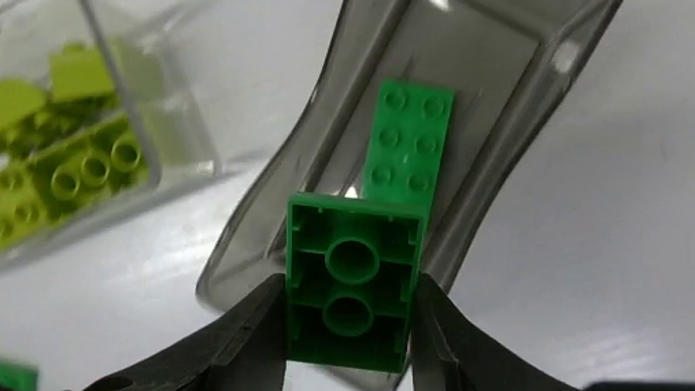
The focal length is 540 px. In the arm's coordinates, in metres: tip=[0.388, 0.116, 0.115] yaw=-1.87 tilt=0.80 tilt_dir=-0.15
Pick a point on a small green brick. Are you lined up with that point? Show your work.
Small green brick: at (352, 249)
Going straight down, the gripper lands at: (348, 287)
Gap right in the image ≈ 0.003 m
Gap up in the image ≈ 0.013 m
Image right, in the arm's axes = (cos(yaw), sin(yaw)) = (cos(-1.87), sin(-1.87)) = (-0.295, -0.956)
Image up, in the arm's axes = (-sin(yaw), cos(yaw)) = (0.956, -0.295)
Move = gap right × image right + gap up × image up = 0.003 × (-0.295, -0.956) + 0.013 × (0.956, -0.295) = (0.012, -0.007) m
New position = tip + move = (0.388, 0.116) + (0.012, -0.007) = (0.400, 0.109) m
Distance to move = √(0.012² + (-0.007)²) = 0.014 m
Lined up (within 0.02 m)? 0.014 < 0.02, so yes
